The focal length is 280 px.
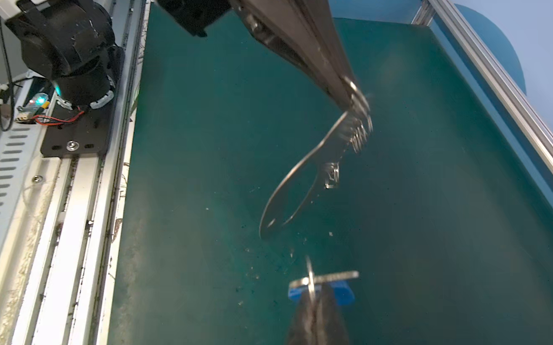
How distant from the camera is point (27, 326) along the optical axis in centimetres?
32.2

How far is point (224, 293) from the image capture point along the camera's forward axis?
0.354 m

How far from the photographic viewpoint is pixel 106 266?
1.158ft

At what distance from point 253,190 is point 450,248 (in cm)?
30.9

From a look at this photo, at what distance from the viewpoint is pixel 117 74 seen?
18.27 inches

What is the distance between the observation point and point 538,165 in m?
0.494

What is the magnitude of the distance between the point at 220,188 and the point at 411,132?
0.369 meters

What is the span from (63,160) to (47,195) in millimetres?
47

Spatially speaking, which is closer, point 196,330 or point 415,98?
point 196,330

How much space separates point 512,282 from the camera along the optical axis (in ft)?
1.330

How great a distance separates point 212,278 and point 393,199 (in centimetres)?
28.7

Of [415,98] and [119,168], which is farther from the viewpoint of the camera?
[415,98]

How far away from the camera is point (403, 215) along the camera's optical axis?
0.434 meters

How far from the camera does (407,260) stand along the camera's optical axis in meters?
0.400

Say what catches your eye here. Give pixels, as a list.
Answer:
- keyring (298, 179)
- keys (324, 278)

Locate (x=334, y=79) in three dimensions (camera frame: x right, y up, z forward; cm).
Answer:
(2.6, 3.9, 12.0)

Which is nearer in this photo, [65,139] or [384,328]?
[384,328]

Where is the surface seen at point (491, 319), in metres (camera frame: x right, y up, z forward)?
(0.296, -0.188, 0.377)
